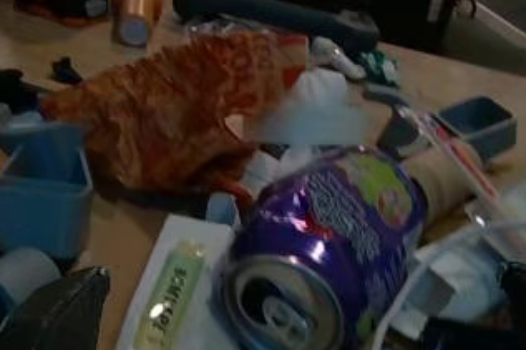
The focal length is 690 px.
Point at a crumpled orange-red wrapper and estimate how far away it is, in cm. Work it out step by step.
Position in the image: (170, 106)
Endpoints: (165, 192), (177, 44)
Size in the image = √((177 - 165)² + (192 - 44)²) = 148 px
Real size ≈ 8.4 cm
Depth = focal length · real size / size in the image = 690 · 8.4 / 148 = 39.2 cm
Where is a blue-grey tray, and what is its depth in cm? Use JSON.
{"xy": [35, 199], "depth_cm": 28.4}
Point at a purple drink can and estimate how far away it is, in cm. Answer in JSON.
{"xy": [326, 249], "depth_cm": 25.9}
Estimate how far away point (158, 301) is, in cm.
25.8
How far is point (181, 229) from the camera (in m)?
0.306
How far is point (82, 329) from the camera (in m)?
0.101
